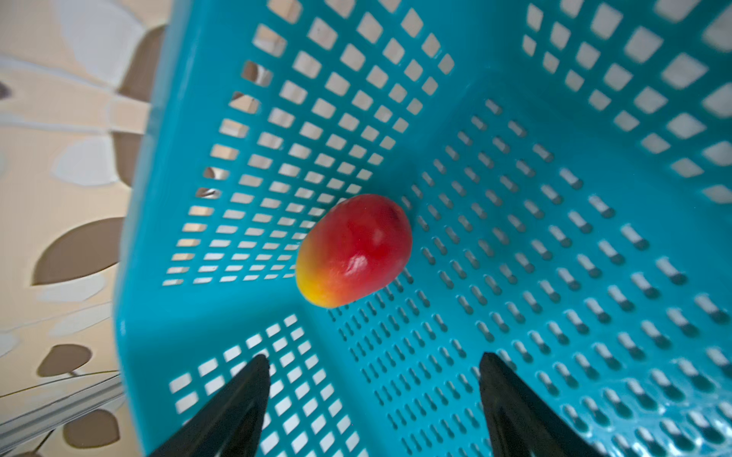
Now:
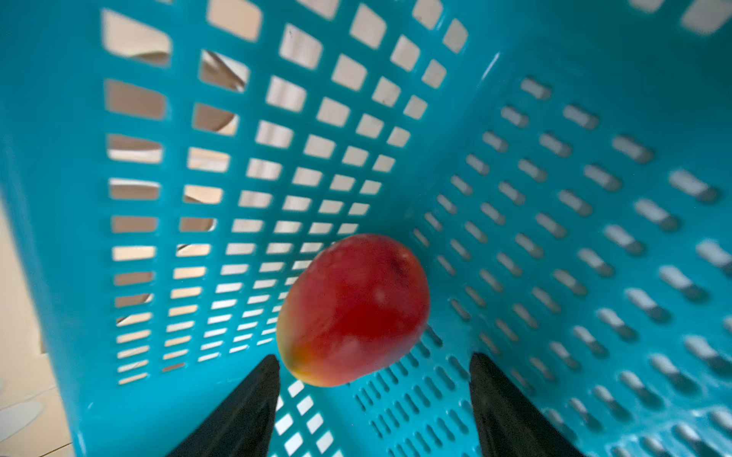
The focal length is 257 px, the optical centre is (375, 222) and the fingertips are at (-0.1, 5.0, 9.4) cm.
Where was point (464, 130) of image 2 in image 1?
[445, 127]
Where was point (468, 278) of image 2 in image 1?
[436, 233]
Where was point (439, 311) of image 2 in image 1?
[413, 257]
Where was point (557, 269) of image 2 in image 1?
[494, 227]
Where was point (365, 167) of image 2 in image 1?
[375, 143]
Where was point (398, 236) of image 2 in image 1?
[392, 198]
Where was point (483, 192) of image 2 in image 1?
[453, 172]
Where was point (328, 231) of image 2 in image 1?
[339, 187]
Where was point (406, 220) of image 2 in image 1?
[397, 188]
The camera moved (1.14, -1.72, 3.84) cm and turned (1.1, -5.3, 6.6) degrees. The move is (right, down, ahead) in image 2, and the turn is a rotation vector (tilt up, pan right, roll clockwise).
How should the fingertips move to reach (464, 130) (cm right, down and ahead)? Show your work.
Match in image 1: (445, 127)
Lens distortion: small
Corrected for the turn = (445, 127) rotated by (-1.1, 5.3, -6.6) degrees = (459, 121)
Disparity in y = 121 - 130 = -9 px, too small to triangulate
Depth by eye: about 9.5 cm
Right of the camera: about 3.3 cm
Down from the camera: about -3.2 cm
From the fingertips = (right, down, depth) - fingertips = (3.3, -3.2, 9.5) - (-0.1, 5.0, 9.4) = (3.4, -8.2, 0.1) cm
Is that point where the fingertips would close? no
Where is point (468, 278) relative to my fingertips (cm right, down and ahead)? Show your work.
Match in image 1: (436, 233)
Lens distortion: small
Corrected for the turn = (436, 233) rotated by (-1.1, 5.3, -6.6) degrees = (463, 230)
Disparity in y = 230 - 278 = -48 px
Pixels from centre = 230 - 222 = 8 px
Depth = (focal length * move down - pixels from centre * move ahead) / disparity = (257 * (-1.72) - 8 * 3.84) / (-48) = (-442.04 - 30.72) / (-48) = -472.76 / (-48) = 9.8 cm
Right of the camera = (x - centre x) * depth / focal length = (468 - 375) * 9.8 / 257 = 3.5 cm
Down from the camera = (y - centre y) * depth / focal length = (278 - 222) * 9.8 / 257 = 2.1 cm
From the fingertips = (right, down, depth) - fingertips = (3.5, 2.1, 9.8) - (-0.1, 5.0, 9.4) = (3.6, -2.9, 0.4) cm
Is that point where the fingertips would close? no
